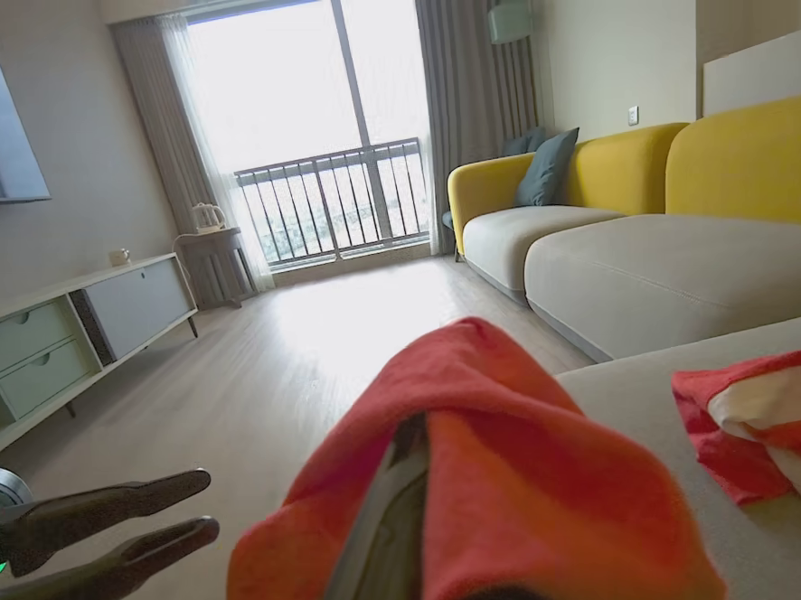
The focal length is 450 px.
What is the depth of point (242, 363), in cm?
197.8
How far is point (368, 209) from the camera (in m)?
3.68
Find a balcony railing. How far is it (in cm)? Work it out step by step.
Pixel: (336, 204)
Opposite edges: (326, 155), (346, 256)
Size in pixels = √((346 - 326)² + (256 - 155)²) = 103 px
True size ≈ 80.8 cm
Distance from the camera = focal length · true size / size in pixels = 450 · 80.8 / 103 = 353.0 cm
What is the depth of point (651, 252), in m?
1.10
